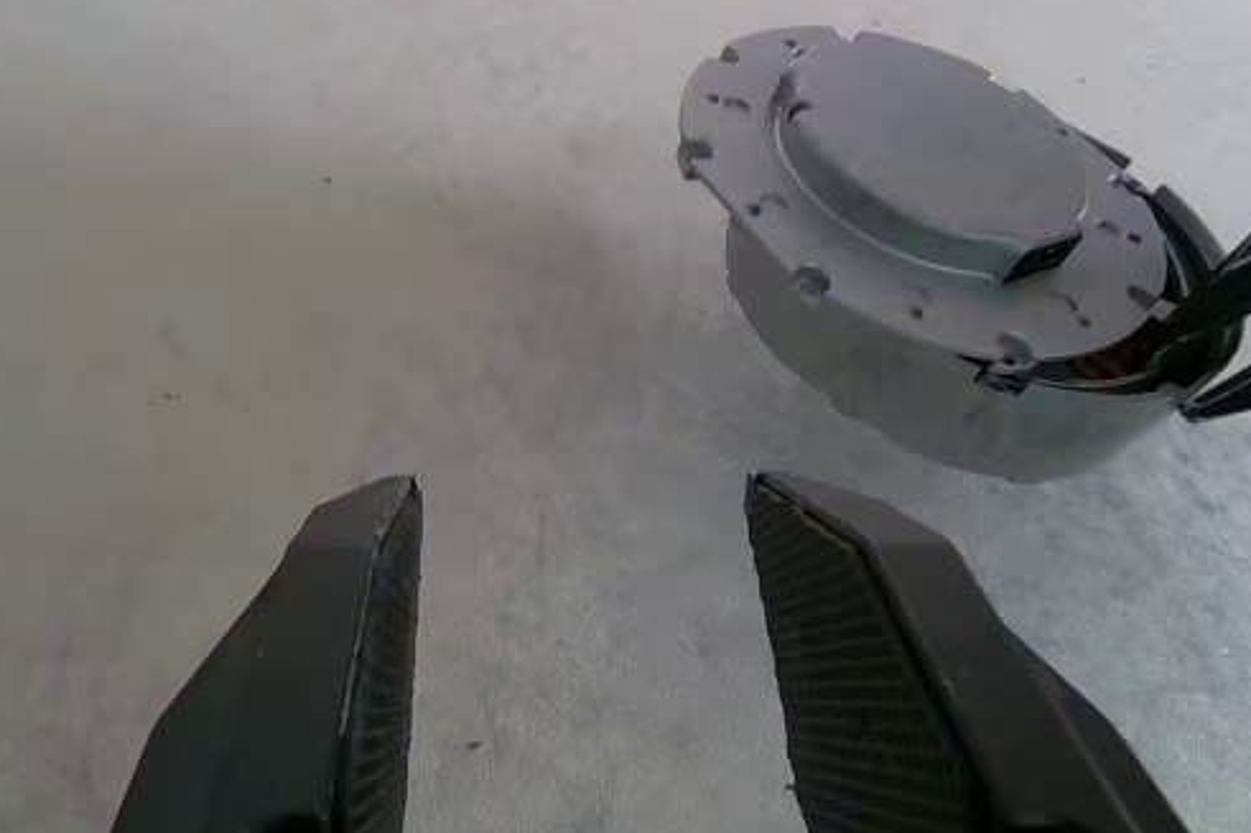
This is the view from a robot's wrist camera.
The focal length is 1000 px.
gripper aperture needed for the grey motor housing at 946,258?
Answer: 0.101 m
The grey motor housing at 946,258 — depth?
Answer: 0.167 m
